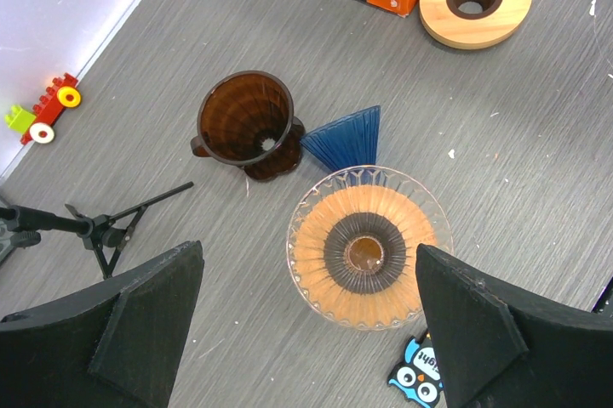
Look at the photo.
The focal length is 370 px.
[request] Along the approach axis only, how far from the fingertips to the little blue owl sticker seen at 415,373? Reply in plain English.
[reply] Projected onto the approach axis, the distance from the fingertips to the little blue owl sticker seen at 415,373 comes to 2.1cm.
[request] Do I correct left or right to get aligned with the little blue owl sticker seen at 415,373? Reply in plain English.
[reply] To bring the tool in line with the little blue owl sticker seen at 415,373, nudge it right.
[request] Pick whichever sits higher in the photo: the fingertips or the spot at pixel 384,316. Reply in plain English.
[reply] The fingertips are higher in the photo.
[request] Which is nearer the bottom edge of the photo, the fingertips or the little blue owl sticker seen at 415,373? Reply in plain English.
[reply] The little blue owl sticker seen at 415,373 is nearer the bottom of the photo than the fingertips.
